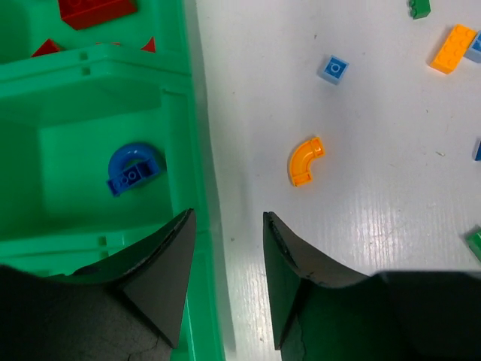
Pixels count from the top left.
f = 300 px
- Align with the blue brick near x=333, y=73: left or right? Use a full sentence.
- Compared with the jaws, the blue brick near x=333, y=73 is off to the right.
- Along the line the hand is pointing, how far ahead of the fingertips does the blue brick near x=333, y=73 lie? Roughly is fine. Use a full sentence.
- The blue brick near x=333, y=73 lies ahead of the gripper tips, along the gripper axis, by 0.14 m.
